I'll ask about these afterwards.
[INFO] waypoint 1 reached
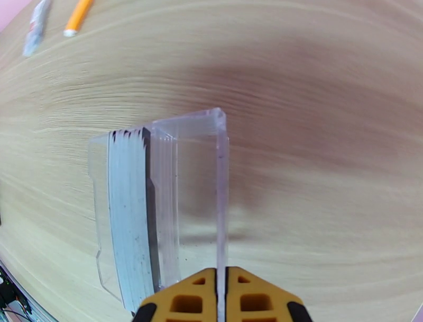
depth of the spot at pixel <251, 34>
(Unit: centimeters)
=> 15.6 centimeters.
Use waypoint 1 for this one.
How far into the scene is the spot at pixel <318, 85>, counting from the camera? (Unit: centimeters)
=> 14.9 centimeters.
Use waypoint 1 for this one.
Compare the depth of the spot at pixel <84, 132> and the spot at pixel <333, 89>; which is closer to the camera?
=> The spot at pixel <333, 89>.
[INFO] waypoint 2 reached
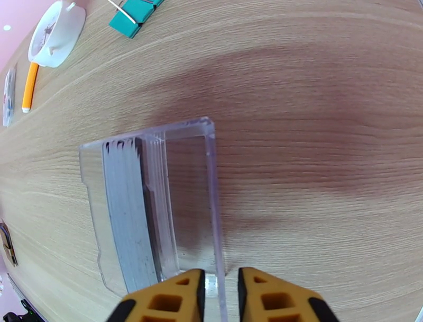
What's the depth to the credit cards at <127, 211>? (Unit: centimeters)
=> 9.1 centimeters.
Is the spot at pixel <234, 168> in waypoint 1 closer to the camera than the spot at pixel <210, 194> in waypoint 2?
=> No.
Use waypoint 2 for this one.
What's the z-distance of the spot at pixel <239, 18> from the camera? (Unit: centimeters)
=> 13.0 centimeters.
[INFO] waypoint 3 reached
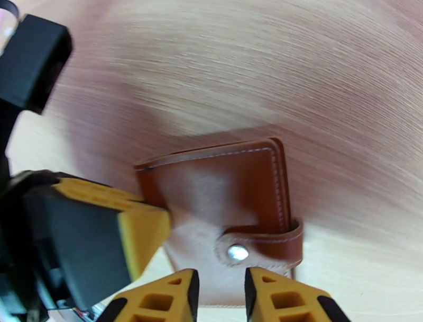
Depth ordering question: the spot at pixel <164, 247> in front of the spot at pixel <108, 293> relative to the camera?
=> No.
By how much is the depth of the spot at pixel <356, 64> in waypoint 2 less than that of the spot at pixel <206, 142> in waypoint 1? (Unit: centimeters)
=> 6.0 centimeters.
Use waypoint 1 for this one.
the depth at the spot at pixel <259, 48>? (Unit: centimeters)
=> 15.6 centimeters.
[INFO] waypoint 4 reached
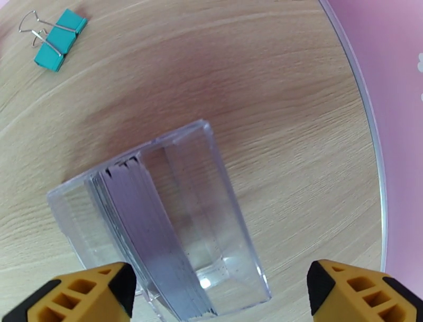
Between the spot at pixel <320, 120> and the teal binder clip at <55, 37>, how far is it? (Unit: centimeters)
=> 23.7 centimeters.
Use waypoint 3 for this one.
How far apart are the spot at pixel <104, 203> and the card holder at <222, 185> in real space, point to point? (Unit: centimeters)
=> 5.6 centimeters.
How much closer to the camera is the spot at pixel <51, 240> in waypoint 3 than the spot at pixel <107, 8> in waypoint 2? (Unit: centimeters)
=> 9.8 centimeters.
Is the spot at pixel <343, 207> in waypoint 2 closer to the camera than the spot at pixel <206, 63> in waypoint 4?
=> Yes.
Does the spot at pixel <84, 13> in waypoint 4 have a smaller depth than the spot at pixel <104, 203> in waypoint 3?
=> No.
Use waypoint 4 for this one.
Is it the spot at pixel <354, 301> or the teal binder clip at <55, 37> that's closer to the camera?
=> The spot at pixel <354, 301>.
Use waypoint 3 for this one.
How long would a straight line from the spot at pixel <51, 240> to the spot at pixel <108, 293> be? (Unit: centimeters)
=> 3.7 centimeters.
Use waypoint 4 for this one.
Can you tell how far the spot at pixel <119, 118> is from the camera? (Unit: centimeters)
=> 14.5 centimeters.
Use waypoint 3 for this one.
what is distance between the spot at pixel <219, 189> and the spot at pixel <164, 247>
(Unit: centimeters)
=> 6.0 centimeters.
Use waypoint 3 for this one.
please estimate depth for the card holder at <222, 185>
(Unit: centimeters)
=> 10.6 centimeters.
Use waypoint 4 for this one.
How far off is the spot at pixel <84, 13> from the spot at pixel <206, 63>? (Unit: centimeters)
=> 12.8 centimeters.
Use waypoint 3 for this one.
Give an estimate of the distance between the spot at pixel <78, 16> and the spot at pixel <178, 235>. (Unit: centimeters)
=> 17.7 centimeters.
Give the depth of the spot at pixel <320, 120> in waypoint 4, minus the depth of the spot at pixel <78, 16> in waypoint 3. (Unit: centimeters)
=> 6.7 centimeters.
